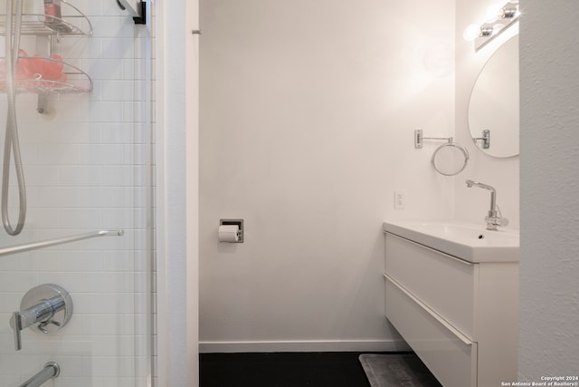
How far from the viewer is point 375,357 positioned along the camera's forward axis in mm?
1552

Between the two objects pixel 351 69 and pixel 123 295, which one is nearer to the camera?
pixel 123 295

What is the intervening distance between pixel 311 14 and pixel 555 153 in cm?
164

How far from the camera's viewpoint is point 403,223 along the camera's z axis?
1.57 m

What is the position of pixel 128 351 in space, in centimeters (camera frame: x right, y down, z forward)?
(-60, 59, 92)

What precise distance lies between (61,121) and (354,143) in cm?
144

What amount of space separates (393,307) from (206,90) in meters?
1.78

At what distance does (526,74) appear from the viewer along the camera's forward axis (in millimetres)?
467

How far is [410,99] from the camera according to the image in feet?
5.34

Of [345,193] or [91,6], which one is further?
[345,193]

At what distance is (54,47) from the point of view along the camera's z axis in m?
0.81

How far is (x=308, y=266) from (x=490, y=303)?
958mm

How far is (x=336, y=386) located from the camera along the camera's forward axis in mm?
1338

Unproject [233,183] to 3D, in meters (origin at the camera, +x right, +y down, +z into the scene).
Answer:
(-0.36, -0.06, 1.61)

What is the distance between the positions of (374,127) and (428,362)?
1304 mm

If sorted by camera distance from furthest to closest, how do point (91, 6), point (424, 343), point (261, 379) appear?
1. point (261, 379)
2. point (424, 343)
3. point (91, 6)

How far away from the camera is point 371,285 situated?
1639mm

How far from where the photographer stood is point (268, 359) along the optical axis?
1.54 metres

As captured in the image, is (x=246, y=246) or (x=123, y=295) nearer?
(x=123, y=295)

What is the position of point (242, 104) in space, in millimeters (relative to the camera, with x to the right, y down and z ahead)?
(-306, -571, 1596)

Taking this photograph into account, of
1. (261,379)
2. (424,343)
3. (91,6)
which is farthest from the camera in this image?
(261,379)

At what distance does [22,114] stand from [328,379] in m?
1.75

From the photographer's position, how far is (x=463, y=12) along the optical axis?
1.56 metres
